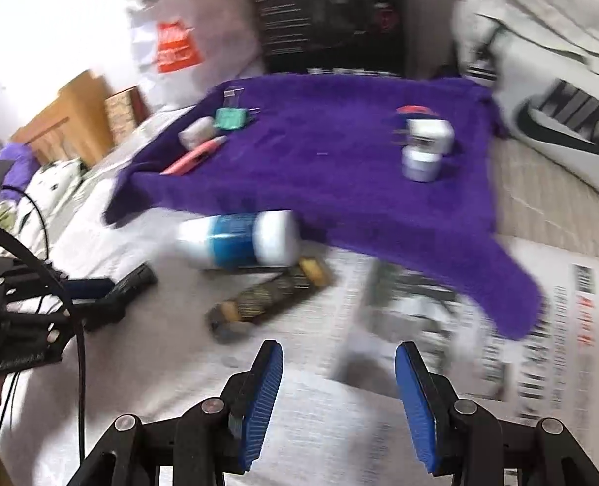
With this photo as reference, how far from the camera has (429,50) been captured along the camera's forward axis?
0.36 m

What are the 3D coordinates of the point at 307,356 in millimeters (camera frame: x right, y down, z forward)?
(3, 62, 157)

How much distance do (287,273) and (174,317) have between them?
0.282ft

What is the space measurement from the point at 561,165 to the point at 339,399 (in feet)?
0.98

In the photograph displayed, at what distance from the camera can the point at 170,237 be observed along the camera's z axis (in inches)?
9.70

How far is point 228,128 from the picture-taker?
33.2 cm

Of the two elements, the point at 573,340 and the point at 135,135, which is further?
the point at 135,135

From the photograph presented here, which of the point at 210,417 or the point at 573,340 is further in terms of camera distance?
the point at 573,340

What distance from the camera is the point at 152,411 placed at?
0.15 metres

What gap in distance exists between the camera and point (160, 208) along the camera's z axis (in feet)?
0.91

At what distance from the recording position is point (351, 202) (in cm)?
17.1

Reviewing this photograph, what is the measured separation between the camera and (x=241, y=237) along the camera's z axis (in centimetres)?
17.9

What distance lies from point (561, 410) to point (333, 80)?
36.6cm

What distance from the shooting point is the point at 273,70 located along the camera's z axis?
406mm

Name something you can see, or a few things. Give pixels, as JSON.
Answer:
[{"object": "pale wall", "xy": [38, 11]}]

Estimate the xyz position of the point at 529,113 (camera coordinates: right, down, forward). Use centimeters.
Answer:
(20.5, -12.9, 20.1)

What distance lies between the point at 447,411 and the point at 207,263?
0.524 feet

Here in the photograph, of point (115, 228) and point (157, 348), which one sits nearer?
point (157, 348)
